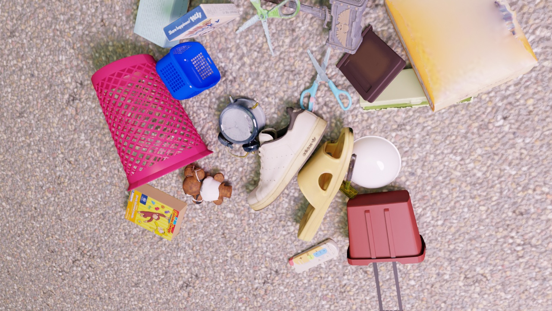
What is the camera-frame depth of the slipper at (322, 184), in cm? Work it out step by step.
Opposite edges: (352, 130), (297, 233)
Physical size parallel to the image plane: about 22.8 cm
Size in the image = sqrt((352 - 297)^2 + (233 - 130)^2) = 117 px
Focal length: about 400 px
Distance from the camera = focal length * physical size / size in the image = 400 * 22.8 / 117 = 77.9 cm
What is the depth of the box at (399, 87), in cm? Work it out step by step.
Opposite edges: (359, 101), (426, 96)
Physical size parallel to the image plane: about 11.7 cm
Size in the image = sqrt((426 - 359)^2 + (101 - 96)^2) = 67 px
Distance from the camera = focal length * physical size / size in the image = 400 * 11.7 / 67 = 69.9 cm
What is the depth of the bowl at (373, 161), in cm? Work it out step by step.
Opposite edges: (376, 135), (376, 188)
Physical size parallel to the image plane: about 10.0 cm
Size in the image = 188 - 135 = 53 px
Distance from the camera = focal length * physical size / size in the image = 400 * 10.0 / 53 = 75.5 cm
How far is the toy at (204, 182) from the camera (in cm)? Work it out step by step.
Opposite edges: (182, 186), (231, 186)
Physical size parallel to the image plane: about 10.8 cm
Size in the image = 231 - 182 = 49 px
Distance from the camera = focal length * physical size / size in the image = 400 * 10.8 / 49 = 88.2 cm
